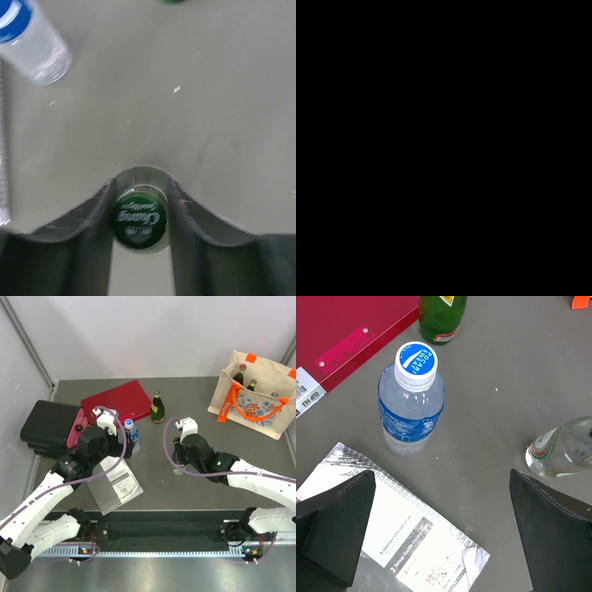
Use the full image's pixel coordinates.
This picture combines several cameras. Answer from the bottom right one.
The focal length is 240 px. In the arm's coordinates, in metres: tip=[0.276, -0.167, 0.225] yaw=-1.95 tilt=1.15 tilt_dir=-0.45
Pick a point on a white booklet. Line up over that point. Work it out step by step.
White booklet: at (399, 537)
Where the gripper would land: (420, 496)
Error right in the image: about -0.026 m
Error up in the image: about -0.054 m
Image right, in the arm's axes = (cos(yaw), sin(yaw)) = (cos(-1.95), sin(-1.95)) = (-0.370, -0.929)
Image up, in the arm's axes = (-sin(yaw), cos(yaw)) = (0.929, -0.370)
Move = error right * image right + error up * image up = -0.026 * (-0.370, -0.929) + (-0.054) * (0.929, -0.370) = (-0.041, 0.044) m
Target = tip + move = (0.276, -0.167) + (-0.041, 0.044) = (0.235, -0.123) m
Distance to move = sqrt((-0.041)^2 + 0.044^2) = 0.060 m
Lined up before moving (within 0.02 m)? 0.060 >= 0.02, so no
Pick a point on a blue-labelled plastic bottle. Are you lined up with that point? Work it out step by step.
Blue-labelled plastic bottle: at (412, 401)
Where the gripper would land: (420, 496)
Error right in the image: about -0.018 m
Error up in the image: about 0.062 m
Image right, in the arm's axes = (cos(yaw), sin(yaw)) = (cos(-1.95), sin(-1.95)) = (-0.370, -0.929)
Image up, in the arm's axes = (-sin(yaw), cos(yaw)) = (0.929, -0.370)
Move = error right * image right + error up * image up = -0.018 * (-0.370, -0.929) + 0.062 * (0.929, -0.370) = (0.064, -0.006) m
Target = tip + move = (0.276, -0.167) + (0.064, -0.006) = (0.340, -0.173) m
Distance to move = sqrt(0.064^2 + (-0.006)^2) = 0.064 m
Lined up (within 0.02 m)? 0.064 >= 0.02, so no
